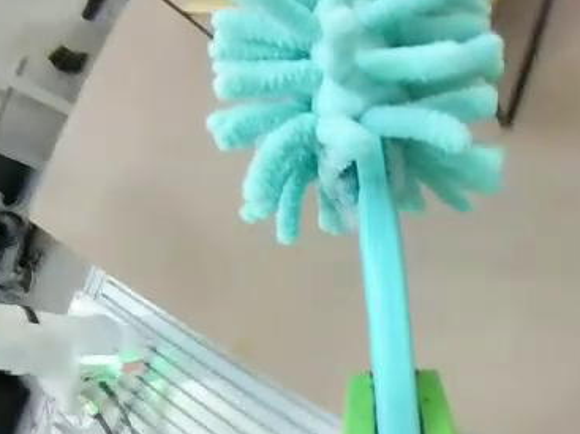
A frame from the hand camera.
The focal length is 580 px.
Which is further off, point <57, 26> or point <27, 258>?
Point <57, 26>

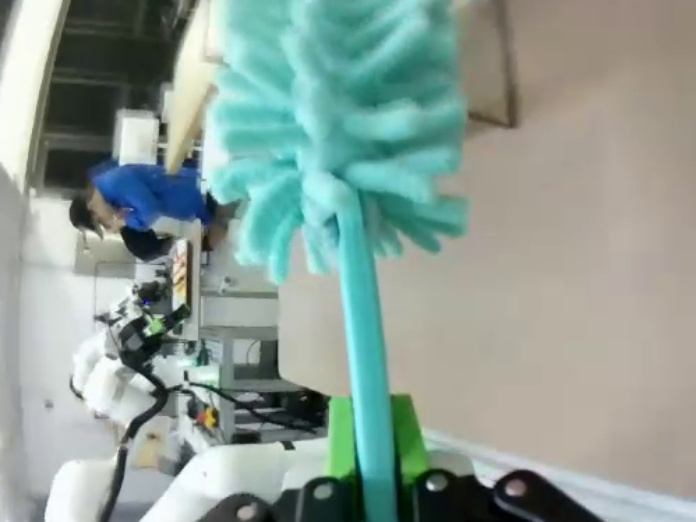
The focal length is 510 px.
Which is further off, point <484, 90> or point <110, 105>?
Point <110, 105>

